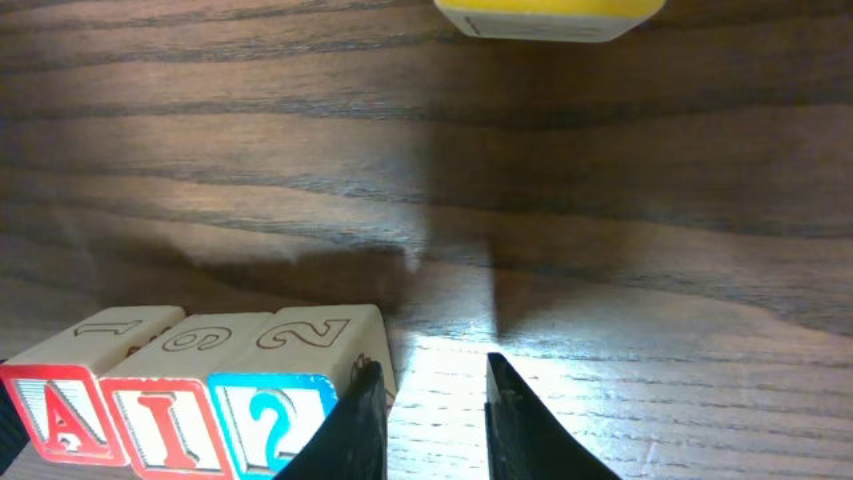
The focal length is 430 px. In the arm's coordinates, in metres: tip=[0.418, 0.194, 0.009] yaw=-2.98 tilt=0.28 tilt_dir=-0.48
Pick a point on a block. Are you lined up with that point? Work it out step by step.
Block: pixel (276, 388)
Spot straight below the gripper: (437, 357)
Error right in the image ≈ -0.027 m
Error up in the image ≈ 0.005 m (measured in the arm's xy plane; from this camera angle, the point appears below the landing spot)
Image right, in the arm's axes = (cos(yaw), sin(yaw)) = (cos(-2.98), sin(-2.98)) = (-0.987, -0.161)
Image up, in the arm's axes = (-sin(yaw), cos(yaw)) = (0.161, -0.987)
Move = error right · image right + error up · image up = -0.027 · (-0.987, -0.161) + 0.005 · (0.161, -0.987) = (0.027, -0.001) m
New position = tip + move = (0.418, 0.194) + (0.027, -0.001) = (0.445, 0.193) m
Distance to move = √(0.027² + (-0.001)²) = 0.027 m
Lined up (within 0.02 m)? 0.027 ≥ 0.02, so no
